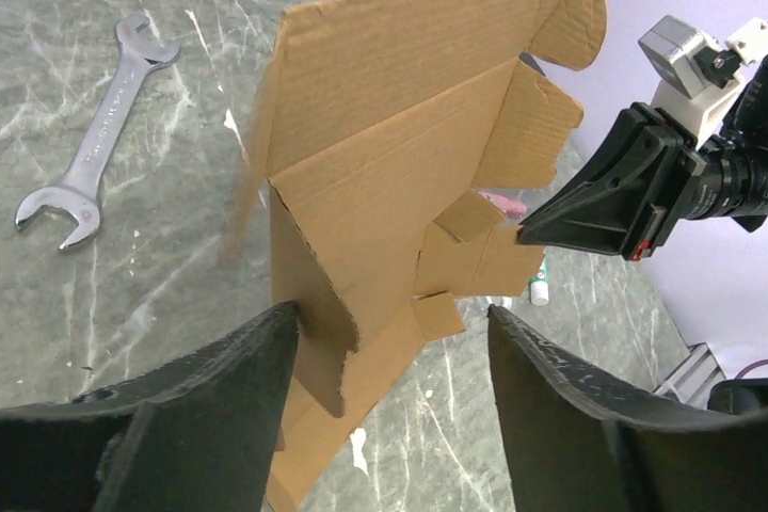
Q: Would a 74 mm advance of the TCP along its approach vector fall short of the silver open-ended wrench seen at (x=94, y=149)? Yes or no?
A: yes
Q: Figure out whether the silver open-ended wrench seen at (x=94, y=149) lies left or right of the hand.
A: left
